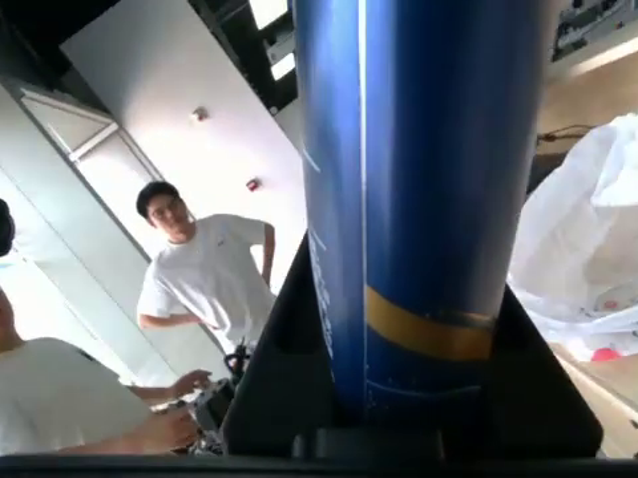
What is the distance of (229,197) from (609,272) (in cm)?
336.5

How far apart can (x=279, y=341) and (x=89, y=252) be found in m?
2.969

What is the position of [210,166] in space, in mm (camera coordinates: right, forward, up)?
(-880, 3640, 596)

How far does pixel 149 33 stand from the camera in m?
3.570

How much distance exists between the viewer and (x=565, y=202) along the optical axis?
513 mm

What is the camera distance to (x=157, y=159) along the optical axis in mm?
3691

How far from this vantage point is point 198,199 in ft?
12.044

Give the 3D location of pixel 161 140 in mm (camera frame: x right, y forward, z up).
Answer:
(-1285, 3671, 816)

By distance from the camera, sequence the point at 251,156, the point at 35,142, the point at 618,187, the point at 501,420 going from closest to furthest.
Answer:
the point at 501,420
the point at 618,187
the point at 35,142
the point at 251,156

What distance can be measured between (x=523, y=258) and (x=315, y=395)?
1.566ft

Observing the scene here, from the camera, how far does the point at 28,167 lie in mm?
2675

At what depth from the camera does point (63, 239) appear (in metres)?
2.709

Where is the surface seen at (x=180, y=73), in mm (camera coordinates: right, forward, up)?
(-1115, 3596, 1342)

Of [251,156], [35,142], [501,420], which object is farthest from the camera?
[251,156]

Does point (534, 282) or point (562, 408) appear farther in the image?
point (534, 282)

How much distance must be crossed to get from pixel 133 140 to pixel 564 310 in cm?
381.6

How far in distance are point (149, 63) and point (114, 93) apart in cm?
38.2

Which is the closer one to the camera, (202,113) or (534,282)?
(534,282)

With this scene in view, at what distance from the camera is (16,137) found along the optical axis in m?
2.660

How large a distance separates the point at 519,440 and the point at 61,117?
12.129ft

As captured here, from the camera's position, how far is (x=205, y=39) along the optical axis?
3.534 meters

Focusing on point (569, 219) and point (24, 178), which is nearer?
point (569, 219)

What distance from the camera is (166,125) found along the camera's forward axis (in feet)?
11.982
